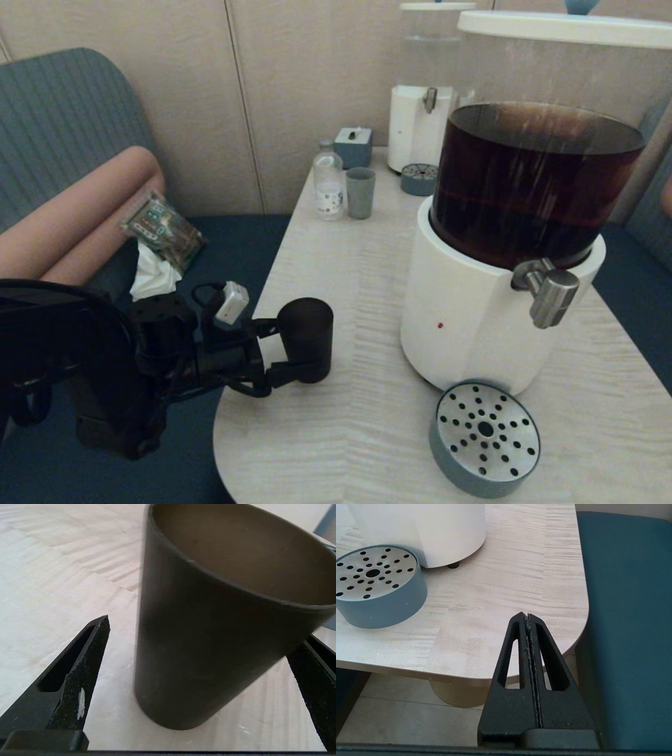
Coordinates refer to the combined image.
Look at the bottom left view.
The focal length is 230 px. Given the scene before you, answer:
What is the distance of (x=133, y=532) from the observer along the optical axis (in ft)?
1.018

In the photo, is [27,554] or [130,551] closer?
[27,554]

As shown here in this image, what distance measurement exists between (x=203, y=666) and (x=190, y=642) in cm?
1.3

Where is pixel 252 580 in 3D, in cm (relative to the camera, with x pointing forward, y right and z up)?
(11.6, 4.4, 2.6)

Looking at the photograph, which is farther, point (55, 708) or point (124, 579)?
point (124, 579)

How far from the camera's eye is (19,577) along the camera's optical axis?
206mm

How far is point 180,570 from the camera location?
64 mm

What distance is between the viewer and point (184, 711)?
119 millimetres

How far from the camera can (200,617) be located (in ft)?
0.226

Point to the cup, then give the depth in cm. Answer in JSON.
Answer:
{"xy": [212, 626], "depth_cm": 6.9}

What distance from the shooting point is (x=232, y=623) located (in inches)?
2.58

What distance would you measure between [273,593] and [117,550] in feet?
0.691

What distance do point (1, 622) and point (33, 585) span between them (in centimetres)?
4.8

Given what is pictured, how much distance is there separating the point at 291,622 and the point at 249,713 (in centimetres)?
12.0

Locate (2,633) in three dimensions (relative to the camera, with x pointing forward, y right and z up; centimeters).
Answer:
(16.3, -11.8, -0.3)

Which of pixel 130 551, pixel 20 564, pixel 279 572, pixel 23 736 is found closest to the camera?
pixel 23 736

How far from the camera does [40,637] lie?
0.550 feet

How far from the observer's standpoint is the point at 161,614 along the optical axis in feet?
0.263
